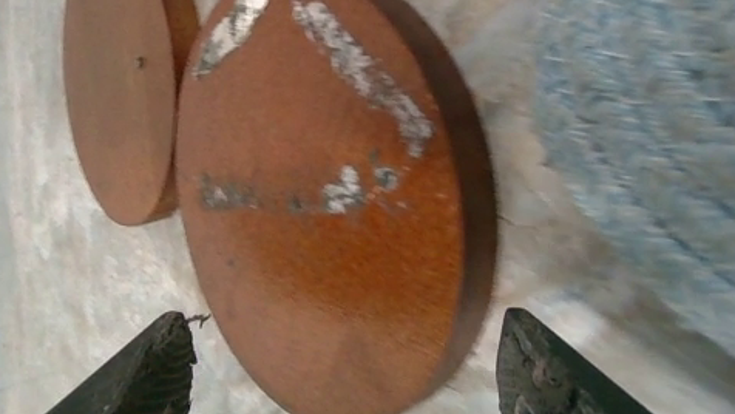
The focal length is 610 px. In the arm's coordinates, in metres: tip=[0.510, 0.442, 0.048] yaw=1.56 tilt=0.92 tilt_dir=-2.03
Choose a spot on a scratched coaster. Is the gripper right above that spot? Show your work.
Scratched coaster: pixel (334, 173)
Spot straight below the gripper: (439, 305)
Offset right in the picture ≈ -0.028 m
Offset up in the picture ≈ 0.020 m
Picture right, in the arm's axes = (cos(yaw), sin(yaw)) = (cos(1.56), sin(1.56)) = (0.011, 1.000)
Picture up, in the arm's axes = (-sin(yaw), cos(yaw)) = (-1.000, 0.011)
Move = offset right × picture right + offset up × picture up = -0.028 × (0.011, 1.000) + 0.020 × (-1.000, 0.011) = (-0.020, -0.028) m
Target = tip + move = (0.510, 0.442) + (-0.020, -0.028) = (0.490, 0.414) m
Distance to move = √((-0.020)² + (-0.028)²) = 0.034 m
Lined up (within 0.02 m)? 0.034 ≥ 0.02, so no
